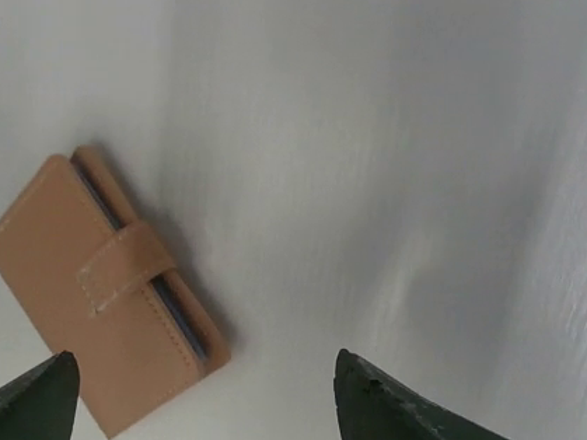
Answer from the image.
Prompt: Is a right pan the correct fix for the orange-brown wallet being off-centre?
Response: No

Prompt: Which side of the frame, right or left, is free of the orange-brown wallet?
Response: Right

